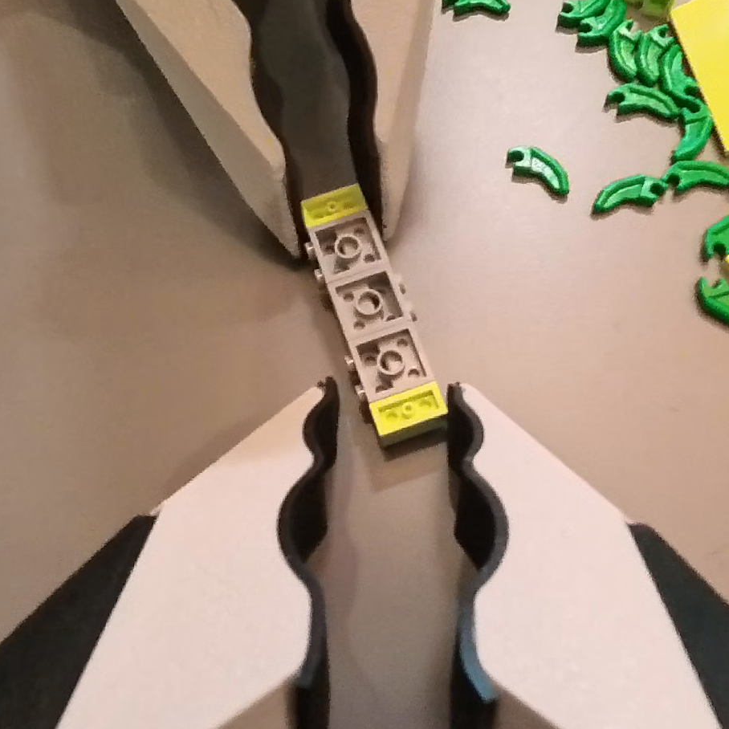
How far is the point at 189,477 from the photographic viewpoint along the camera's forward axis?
15.5 centimetres

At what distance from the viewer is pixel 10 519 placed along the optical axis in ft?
0.508

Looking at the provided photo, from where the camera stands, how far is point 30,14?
0.218 m

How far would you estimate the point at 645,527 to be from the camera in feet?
0.290

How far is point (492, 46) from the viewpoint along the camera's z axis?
0.197 metres

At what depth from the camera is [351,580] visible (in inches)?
5.56

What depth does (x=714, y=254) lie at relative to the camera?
0.540 ft

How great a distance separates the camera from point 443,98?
7.54 inches
